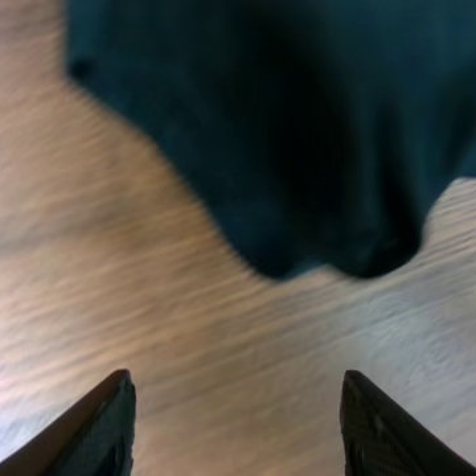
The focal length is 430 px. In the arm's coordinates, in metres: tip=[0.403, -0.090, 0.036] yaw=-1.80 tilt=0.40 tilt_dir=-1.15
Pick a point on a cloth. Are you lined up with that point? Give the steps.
Cloth: at (317, 106)
Where the gripper would land: (190, 310)
Offset right in the picture: about 0.040 m
Offset up in the picture: about 0.065 m
Picture right, in the arm's axes = (cos(yaw), sin(yaw)) = (cos(-1.80), sin(-1.80)) = (-0.227, -0.974)
Picture up, in the arm's axes = (-sin(yaw), cos(yaw)) = (0.974, -0.227)
Move = offset right * picture right + offset up * picture up = 0.040 * (-0.227, -0.974) + 0.065 * (0.974, -0.227) = (0.054, -0.054) m
Goal = tip + move = (0.403, -0.090) + (0.054, -0.054) = (0.457, -0.144) m
Distance to move = sqrt(0.054^2 + (-0.054)^2) = 0.076 m
Lined up (within 0.02 m)? 0.076 >= 0.02, so no
